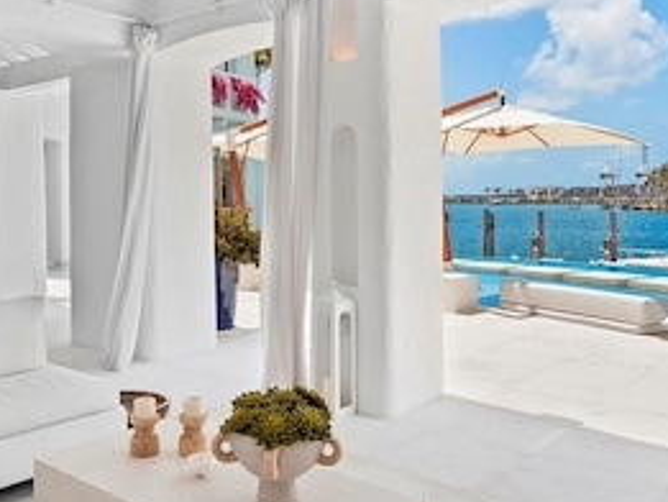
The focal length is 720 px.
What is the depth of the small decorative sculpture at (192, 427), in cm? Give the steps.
Edges: (191, 396), (192, 457)
True size ≈ 20.6 cm
Size in the image = √((192 - 191)² + (457 - 396)²) = 61 px
Distance = focal length × true size / size in the image = 720 × 20.6 / 61 = 243.1 cm
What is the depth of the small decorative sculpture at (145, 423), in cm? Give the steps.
Edges: (145, 395), (144, 458)
True size ≈ 21.7 cm
Size in the image = √((145 - 144)² + (458 - 395)²) = 63 px
Distance = focal length × true size / size in the image = 720 × 21.7 / 63 = 248.0 cm
